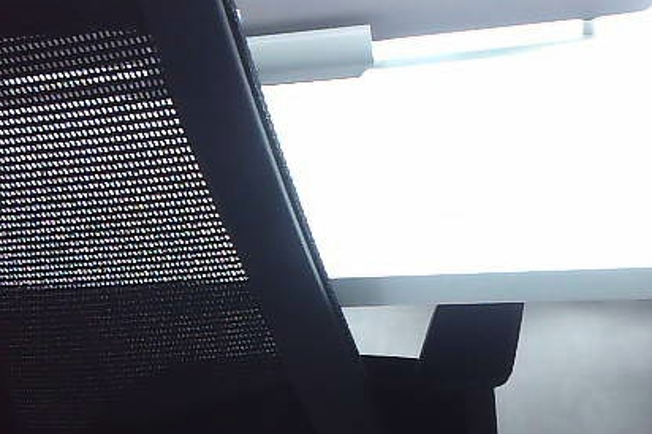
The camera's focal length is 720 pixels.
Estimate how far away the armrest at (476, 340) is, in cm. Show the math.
Physical size ~ 7.7 cm
Opposite edges: (428, 333), (516, 347)
Size in pixels = sqrt((516 - 428)**2 + (347 - 333)**2) = 89 px
Distance from the camera = focal length * physical size / size in pixels = 720 * 7.7 / 89 = 62.3 cm
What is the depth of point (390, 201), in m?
0.617
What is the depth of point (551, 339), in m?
1.667
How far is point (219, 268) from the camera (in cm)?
41.5
